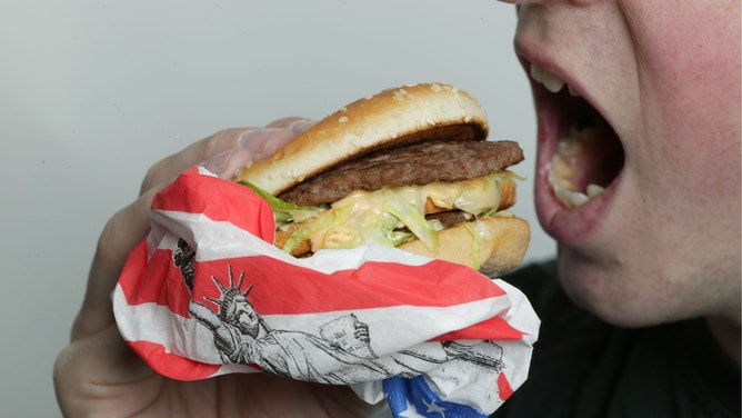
1. I'd like the distance from the camera to the bottom bun at (481,244). In inches, please. Round it.
20 in
2. I'd like the distance from the camera to the top bun at (371,132). In inches, please. Round it.
20 in
3. I'd like the distance from the camera to the hamburger. In inches, please. Round it.
19 in
